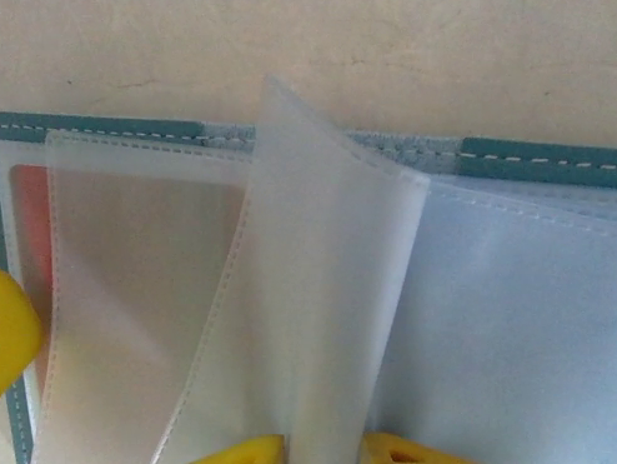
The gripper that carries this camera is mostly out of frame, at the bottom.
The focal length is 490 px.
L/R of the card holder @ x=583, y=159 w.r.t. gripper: right
